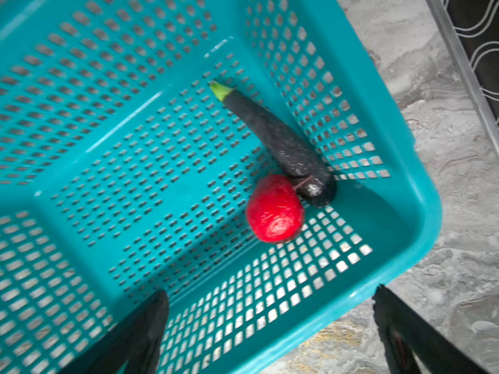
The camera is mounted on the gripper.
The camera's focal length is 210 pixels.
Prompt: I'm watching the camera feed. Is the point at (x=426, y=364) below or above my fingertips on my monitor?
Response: In the 2D image, the point at (x=426, y=364) is below the fingertips.

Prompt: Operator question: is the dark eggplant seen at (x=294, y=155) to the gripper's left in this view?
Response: no

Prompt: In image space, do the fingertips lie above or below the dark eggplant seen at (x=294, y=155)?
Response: The fingertips appear below the dark eggplant seen at (x=294, y=155) in the picture.

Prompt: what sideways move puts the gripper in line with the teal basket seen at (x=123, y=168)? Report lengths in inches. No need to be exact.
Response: Maybe 6 in left.

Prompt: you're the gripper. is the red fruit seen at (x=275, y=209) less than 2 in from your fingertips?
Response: no

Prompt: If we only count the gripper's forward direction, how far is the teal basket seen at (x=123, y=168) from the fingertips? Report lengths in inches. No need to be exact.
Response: The teal basket seen at (x=123, y=168): 6 in.

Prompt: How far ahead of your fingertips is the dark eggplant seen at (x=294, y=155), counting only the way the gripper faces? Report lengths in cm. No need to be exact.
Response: That'd be 13 cm.

